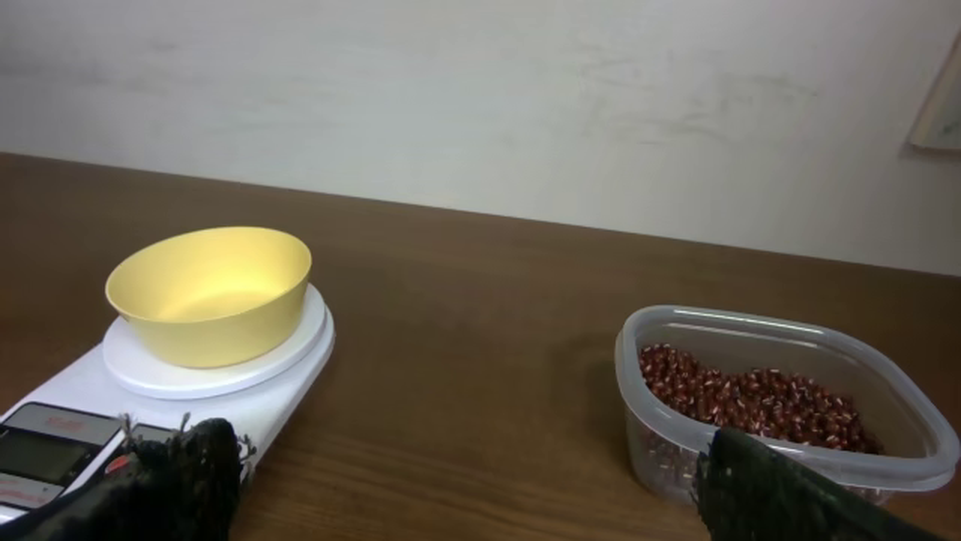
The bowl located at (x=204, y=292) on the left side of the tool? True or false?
true
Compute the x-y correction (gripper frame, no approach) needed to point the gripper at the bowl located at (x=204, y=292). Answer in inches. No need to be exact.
To center the bowl located at (x=204, y=292) on the tool axis, the gripper moves 8 in to the left and 4 in down.
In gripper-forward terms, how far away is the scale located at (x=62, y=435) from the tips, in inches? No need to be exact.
That'd be 5 in.
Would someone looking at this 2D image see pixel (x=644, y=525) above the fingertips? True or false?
False.
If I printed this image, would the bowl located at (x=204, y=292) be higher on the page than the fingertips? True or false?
True.
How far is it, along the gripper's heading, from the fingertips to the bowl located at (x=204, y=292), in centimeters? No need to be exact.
25 cm along the approach axis.
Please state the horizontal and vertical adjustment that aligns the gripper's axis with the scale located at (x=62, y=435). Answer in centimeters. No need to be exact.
It's 23 cm to the left and 13 cm down in the gripper's frame.
